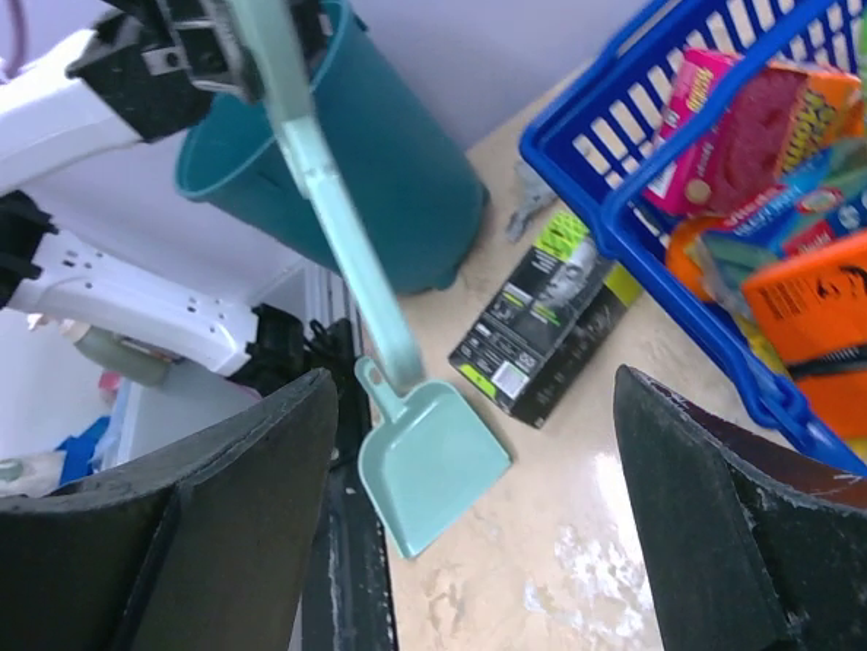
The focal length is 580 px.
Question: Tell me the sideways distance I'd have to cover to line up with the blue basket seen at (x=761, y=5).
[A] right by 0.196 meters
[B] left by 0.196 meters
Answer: A

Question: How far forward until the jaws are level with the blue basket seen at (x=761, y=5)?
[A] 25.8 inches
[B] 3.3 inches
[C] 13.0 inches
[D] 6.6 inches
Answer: C

